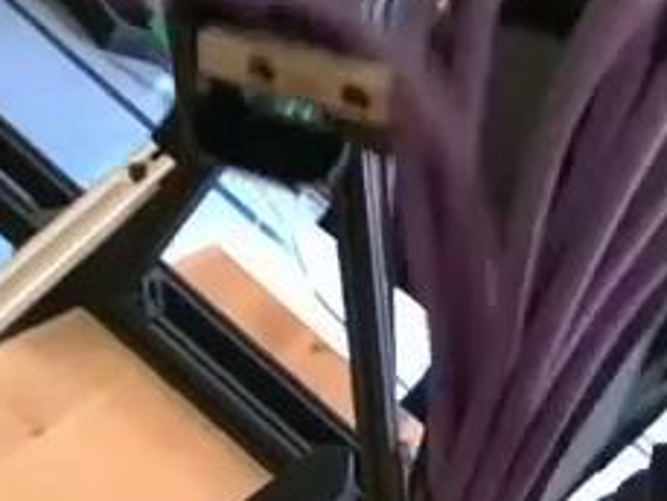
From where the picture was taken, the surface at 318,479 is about 0.092 metres away.
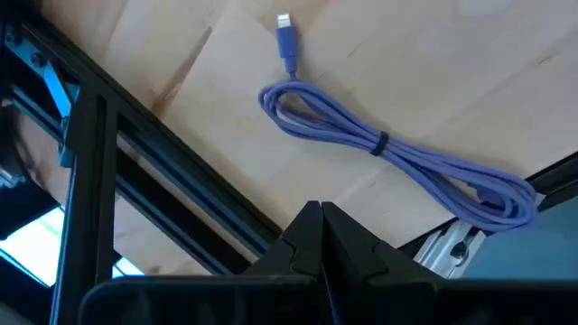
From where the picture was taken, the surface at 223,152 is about 0.219 metres away.
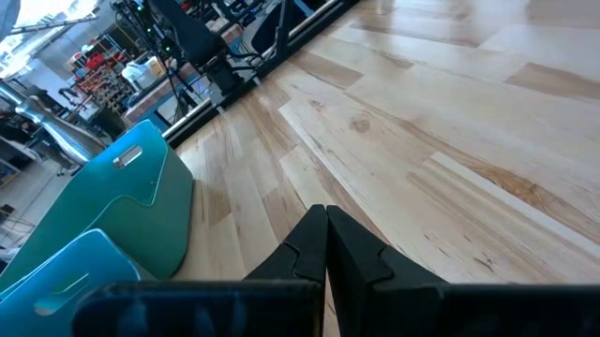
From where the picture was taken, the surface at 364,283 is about 0.062 metres away.
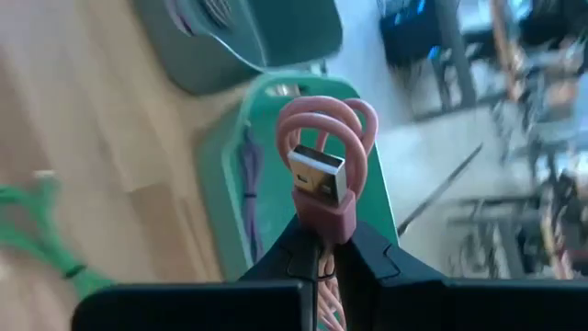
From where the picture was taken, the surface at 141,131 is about 0.288 metres away.
